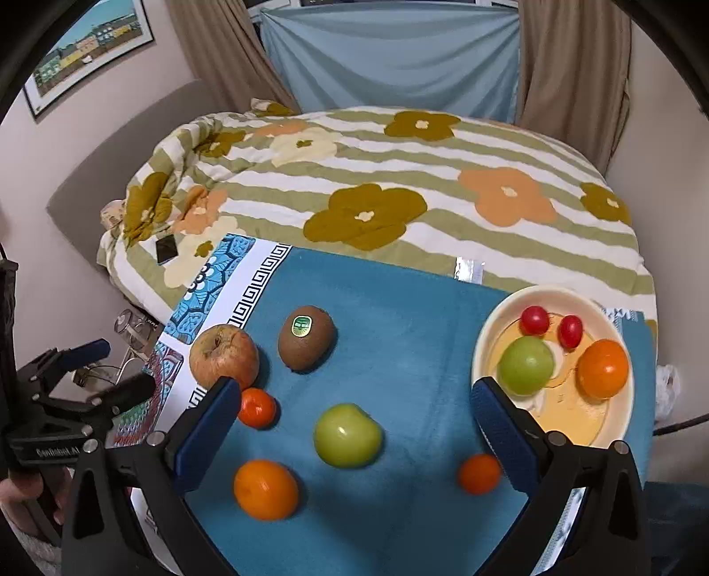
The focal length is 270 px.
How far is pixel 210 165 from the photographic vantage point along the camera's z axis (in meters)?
0.855

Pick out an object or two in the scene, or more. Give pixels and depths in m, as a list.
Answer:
- cream plate (490,330): 0.226 m
- flowered striped quilt (399,177): 0.693 m
- phone (166,249): 0.714 m
- cloth (399,310): 0.291 m
- loose green apple (348,435): 0.186 m

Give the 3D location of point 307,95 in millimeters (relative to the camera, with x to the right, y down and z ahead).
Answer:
(-274, -1191, 1208)

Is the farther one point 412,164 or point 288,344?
point 412,164

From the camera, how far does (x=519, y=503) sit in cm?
16.4

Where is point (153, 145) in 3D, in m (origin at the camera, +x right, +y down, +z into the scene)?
(-0.968, -0.757, 0.867)

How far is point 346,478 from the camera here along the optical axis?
207 millimetres

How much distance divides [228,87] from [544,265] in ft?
5.888

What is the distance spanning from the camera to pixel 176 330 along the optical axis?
31.4cm

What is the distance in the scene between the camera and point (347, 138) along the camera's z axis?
87.1 cm

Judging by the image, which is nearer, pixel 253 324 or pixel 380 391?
pixel 380 391

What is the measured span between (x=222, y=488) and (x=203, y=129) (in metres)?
1.256

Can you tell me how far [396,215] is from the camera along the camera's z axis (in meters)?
0.621

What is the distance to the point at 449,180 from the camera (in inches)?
26.24

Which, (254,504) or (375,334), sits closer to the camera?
(254,504)

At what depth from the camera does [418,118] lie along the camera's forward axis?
2.869 ft

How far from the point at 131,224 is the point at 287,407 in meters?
0.999

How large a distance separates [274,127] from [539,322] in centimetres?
120.6
